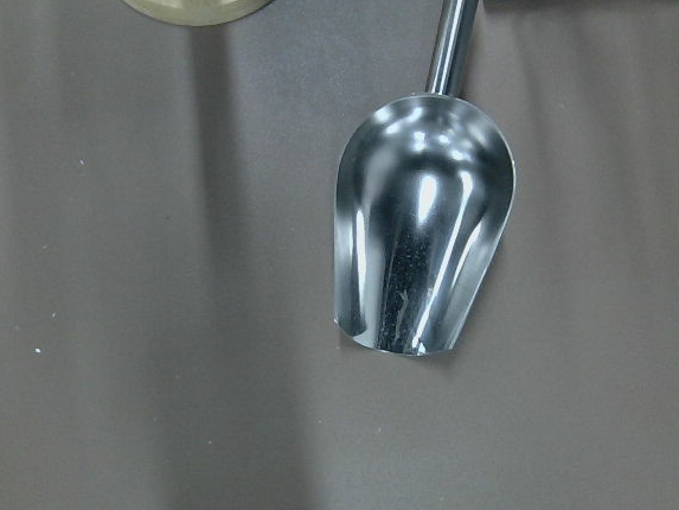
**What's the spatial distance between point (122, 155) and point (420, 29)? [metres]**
About 0.204 m.

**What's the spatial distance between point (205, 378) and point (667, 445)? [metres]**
About 0.281 m.

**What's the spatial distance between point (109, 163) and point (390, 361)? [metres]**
About 0.214 m.

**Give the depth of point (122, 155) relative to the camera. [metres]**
About 0.347 m.

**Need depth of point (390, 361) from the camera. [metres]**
About 0.332 m.

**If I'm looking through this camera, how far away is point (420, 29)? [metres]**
About 0.349 m.

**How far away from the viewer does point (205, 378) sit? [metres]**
About 0.334 m.

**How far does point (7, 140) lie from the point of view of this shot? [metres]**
About 0.350 m.

